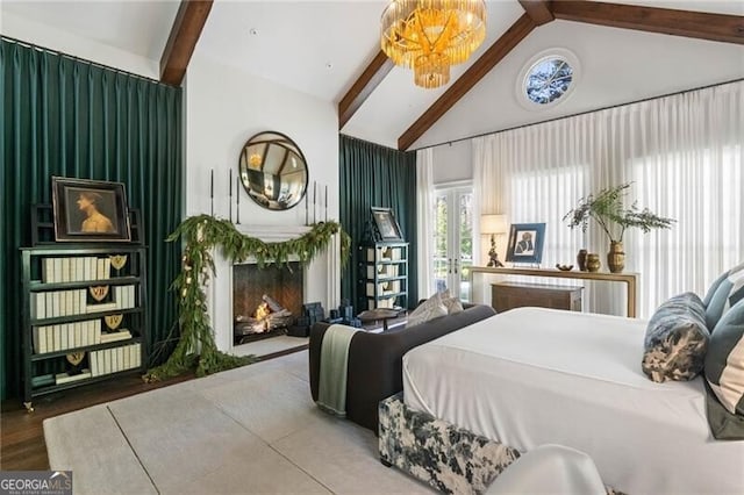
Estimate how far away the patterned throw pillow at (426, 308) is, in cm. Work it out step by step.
Edges: (405, 325), (447, 310)
Physical size ≈ 32.5 cm
Size in the image = √((447 − 405)² + (325 − 310)²) = 45 px
Focal length ≈ 360 px
Distance = focal length × physical size / size in the image = 360 × 32.5 / 45 = 260.0 cm
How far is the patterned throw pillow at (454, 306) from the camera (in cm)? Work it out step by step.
Edges: (449, 297), (457, 312)
Physical size ≈ 13.0 cm
Size in the image = √((457 − 449)² + (312 − 297)²) = 17 px
Distance = focal length × physical size / size in the image = 360 × 13.0 / 17 = 275.3 cm
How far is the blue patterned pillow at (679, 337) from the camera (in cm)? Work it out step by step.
Edges: (680, 293), (681, 381)
Physical size ≈ 34.2 cm
Size in the image = √((681 − 680)² + (381 − 293)²) = 88 px
Distance = focal length × physical size / size in the image = 360 × 34.2 / 88 = 139.9 cm
